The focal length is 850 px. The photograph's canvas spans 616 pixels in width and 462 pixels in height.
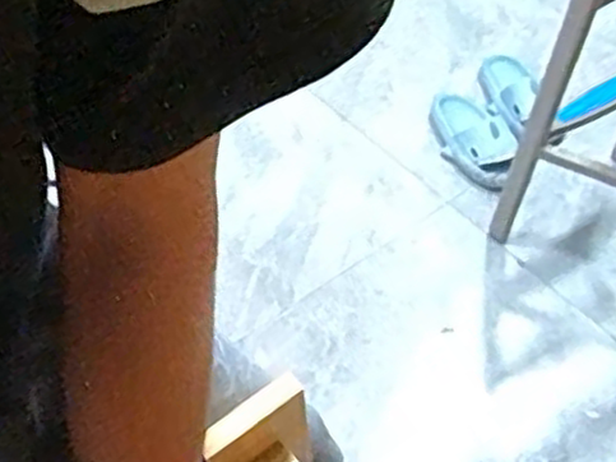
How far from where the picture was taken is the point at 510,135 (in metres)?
1.544

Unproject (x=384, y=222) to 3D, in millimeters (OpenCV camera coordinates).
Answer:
(139, -15, 1540)

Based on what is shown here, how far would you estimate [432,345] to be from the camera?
4.506 feet

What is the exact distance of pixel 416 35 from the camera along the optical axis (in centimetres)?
188.5

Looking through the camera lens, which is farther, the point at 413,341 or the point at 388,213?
the point at 388,213

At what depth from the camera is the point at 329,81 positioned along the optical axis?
180.5 cm

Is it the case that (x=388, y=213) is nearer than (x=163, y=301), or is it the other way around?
(x=163, y=301)

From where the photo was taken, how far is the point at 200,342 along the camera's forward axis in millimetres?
348

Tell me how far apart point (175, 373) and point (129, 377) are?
0.020m

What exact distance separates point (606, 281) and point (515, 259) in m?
0.152

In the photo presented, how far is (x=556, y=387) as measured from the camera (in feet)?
4.314

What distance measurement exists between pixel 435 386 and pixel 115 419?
3.339ft

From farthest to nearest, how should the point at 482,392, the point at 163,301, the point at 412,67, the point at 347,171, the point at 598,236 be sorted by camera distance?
1. the point at 412,67
2. the point at 347,171
3. the point at 598,236
4. the point at 482,392
5. the point at 163,301

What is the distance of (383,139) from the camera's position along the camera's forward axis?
1.673 metres

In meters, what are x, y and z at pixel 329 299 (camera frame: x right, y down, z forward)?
(0.037, 0.116, 1.444)

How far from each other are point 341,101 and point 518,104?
369mm

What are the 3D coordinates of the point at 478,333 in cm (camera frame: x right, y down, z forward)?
(27.9, 16.7, 138.3)

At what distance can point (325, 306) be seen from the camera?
1.431 meters

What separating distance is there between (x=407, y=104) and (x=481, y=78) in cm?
15.9

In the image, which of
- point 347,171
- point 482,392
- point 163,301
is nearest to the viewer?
point 163,301

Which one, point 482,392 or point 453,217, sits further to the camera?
point 453,217

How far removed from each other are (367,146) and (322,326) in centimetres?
43.7

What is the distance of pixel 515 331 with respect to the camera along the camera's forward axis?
54.59 inches
